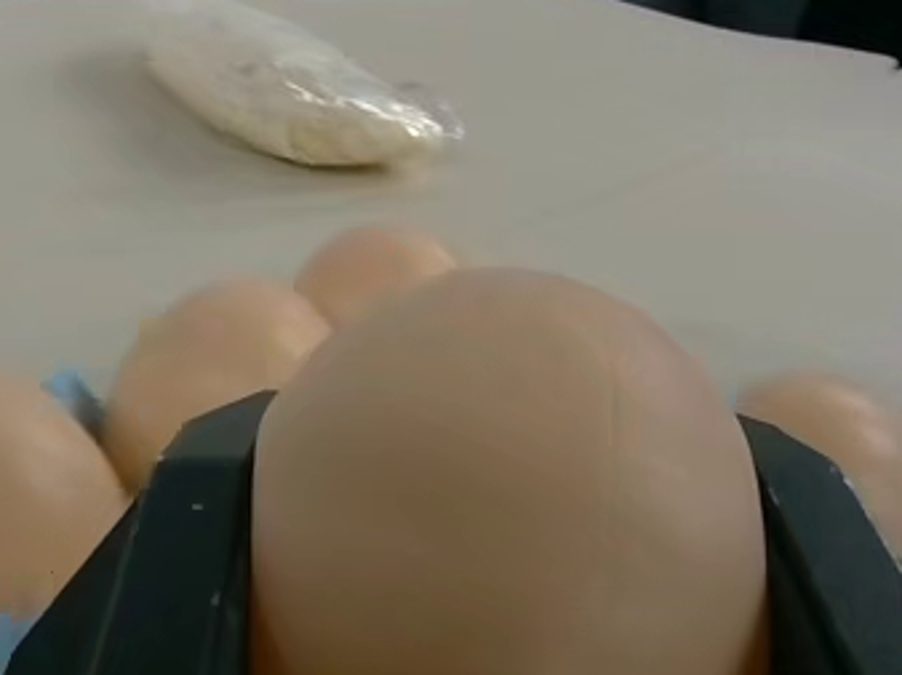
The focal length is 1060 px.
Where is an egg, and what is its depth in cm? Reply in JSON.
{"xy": [511, 638], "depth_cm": 6.2}
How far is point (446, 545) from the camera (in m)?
0.064
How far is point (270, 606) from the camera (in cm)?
6.9
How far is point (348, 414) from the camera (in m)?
0.070
